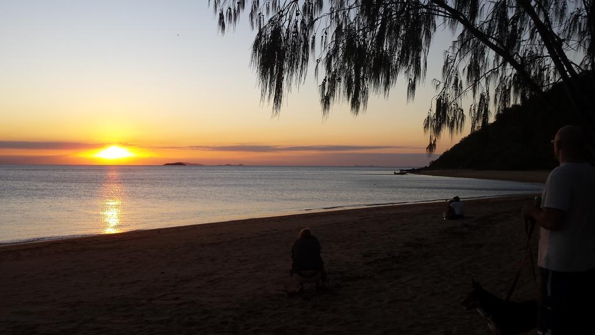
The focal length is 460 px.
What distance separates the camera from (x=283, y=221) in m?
18.8

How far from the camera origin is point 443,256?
931cm

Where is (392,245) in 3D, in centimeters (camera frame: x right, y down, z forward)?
(223, 184, 1076)

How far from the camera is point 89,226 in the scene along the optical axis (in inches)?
841

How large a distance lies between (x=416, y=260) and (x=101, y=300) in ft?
18.8

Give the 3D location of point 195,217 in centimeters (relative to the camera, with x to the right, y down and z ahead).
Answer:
(-555, 273, 2492)

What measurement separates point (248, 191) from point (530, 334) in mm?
47861

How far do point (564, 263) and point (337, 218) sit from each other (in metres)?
16.1

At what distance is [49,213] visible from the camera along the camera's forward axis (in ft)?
87.3

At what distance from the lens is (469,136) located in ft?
17.6

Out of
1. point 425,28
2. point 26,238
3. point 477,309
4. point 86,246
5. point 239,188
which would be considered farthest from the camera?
point 239,188

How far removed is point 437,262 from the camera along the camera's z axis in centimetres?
873

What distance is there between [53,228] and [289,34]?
1929cm

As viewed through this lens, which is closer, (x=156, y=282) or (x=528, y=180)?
(x=156, y=282)

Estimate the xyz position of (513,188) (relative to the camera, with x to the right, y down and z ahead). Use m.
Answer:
(23.39, 2.23, 49.62)

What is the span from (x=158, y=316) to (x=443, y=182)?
2740 inches

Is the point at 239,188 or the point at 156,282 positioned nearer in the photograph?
the point at 156,282

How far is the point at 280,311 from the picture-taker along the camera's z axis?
19.9 ft

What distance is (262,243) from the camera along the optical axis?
12.3 m

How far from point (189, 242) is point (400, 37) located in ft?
32.8

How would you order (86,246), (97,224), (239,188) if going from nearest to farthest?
(86,246)
(97,224)
(239,188)

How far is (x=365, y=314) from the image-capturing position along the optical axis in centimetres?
580

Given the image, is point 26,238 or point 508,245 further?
point 26,238
